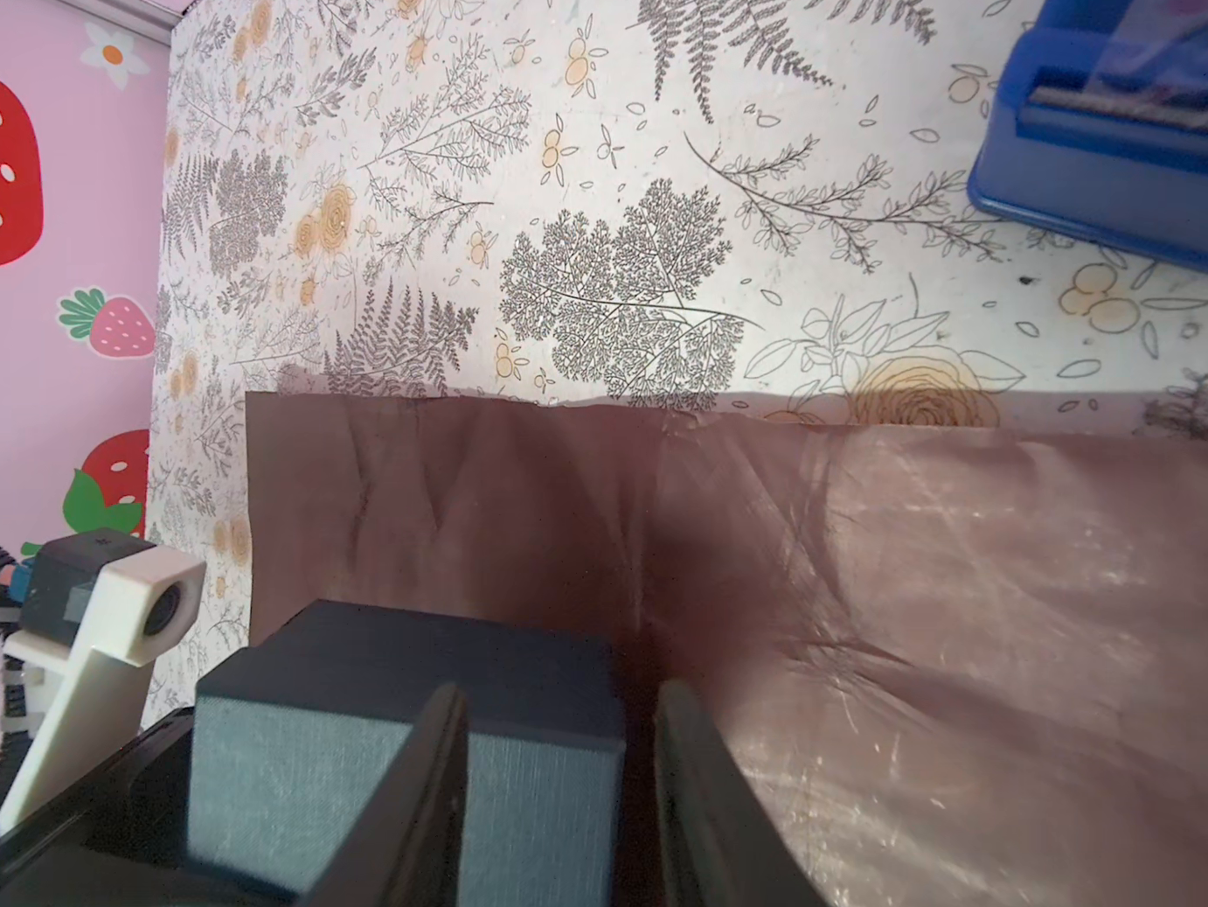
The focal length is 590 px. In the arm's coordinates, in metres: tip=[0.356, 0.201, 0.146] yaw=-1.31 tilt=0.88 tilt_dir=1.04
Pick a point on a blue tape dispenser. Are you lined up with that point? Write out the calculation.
Blue tape dispenser: pixel (1148, 146)
Spot straight below the gripper: (814, 583)
Offset right in the picture ≈ 0.082 m
Offset up in the picture ≈ 0.092 m
Picture right, in the arm's axes = (cos(yaw), sin(yaw)) = (cos(-1.31), sin(-1.31)) = (0.258, -0.966)
Picture up, in the arm's axes = (-sin(yaw), cos(yaw)) = (0.966, 0.258)
Move = offset right × picture right + offset up × picture up = 0.082 × (0.258, -0.966) + 0.092 × (0.966, 0.258) = (0.110, -0.055) m
Target = tip + move = (0.356, 0.201) + (0.110, -0.055) = (0.466, 0.146) m
Distance to move = √(0.110² + (-0.055)²) = 0.123 m
Lined up (within 0.02 m)? 0.123 ≥ 0.02, so no
